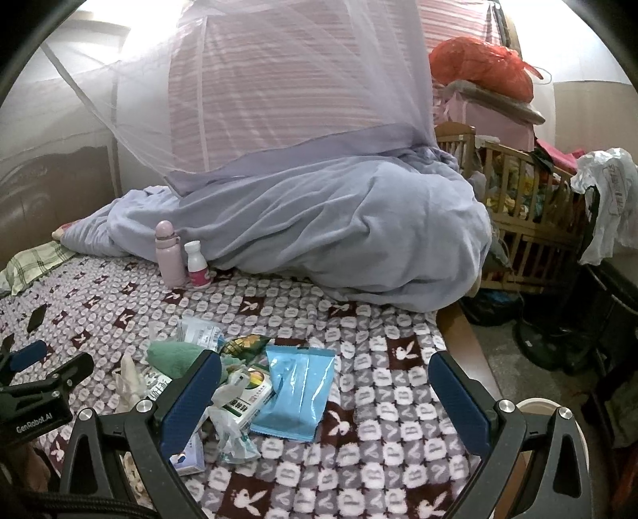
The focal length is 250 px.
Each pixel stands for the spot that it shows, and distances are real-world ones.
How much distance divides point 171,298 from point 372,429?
0.483 meters

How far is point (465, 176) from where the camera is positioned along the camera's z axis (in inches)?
28.85

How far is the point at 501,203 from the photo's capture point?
0.735m

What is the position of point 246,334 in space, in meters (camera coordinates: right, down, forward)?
(-0.126, 0.087, 0.400)

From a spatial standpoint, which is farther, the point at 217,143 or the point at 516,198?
the point at 516,198

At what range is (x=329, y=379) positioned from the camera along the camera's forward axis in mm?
284

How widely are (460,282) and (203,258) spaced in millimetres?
524

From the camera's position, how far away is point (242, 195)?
19.27 inches

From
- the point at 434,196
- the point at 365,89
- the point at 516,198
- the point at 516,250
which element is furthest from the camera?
the point at 516,250

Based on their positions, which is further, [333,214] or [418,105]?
[418,105]

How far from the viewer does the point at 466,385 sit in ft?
0.246

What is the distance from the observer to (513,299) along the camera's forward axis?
897 mm

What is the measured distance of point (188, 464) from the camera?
0.579 ft

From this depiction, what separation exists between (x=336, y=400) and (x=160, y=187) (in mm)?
1349

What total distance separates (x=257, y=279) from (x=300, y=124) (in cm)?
37.0

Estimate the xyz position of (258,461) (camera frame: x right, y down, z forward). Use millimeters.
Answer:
(-66, 190, 207)

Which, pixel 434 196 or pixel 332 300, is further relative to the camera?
pixel 332 300

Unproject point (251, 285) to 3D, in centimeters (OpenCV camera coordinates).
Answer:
(-15.1, 0.5, 51.9)

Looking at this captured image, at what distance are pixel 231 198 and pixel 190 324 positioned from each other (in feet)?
0.972

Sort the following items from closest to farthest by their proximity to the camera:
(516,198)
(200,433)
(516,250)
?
(200,433), (516,198), (516,250)

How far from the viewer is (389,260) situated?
35.1cm

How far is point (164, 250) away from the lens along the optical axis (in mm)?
494

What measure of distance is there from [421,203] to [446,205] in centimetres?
4.3
